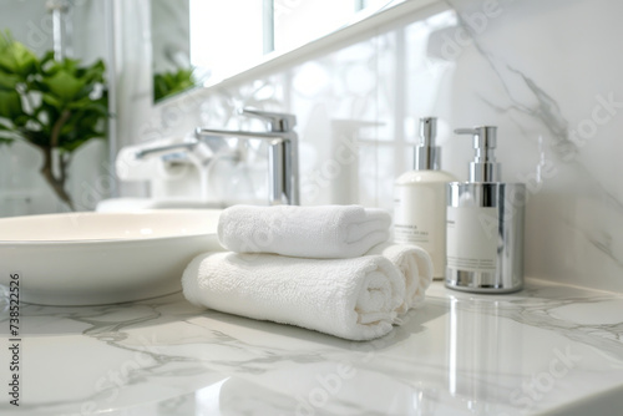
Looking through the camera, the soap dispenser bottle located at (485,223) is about 86.0 cm away.
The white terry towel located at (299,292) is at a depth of 75.0 cm.
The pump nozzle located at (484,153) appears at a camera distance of 87.8 cm.
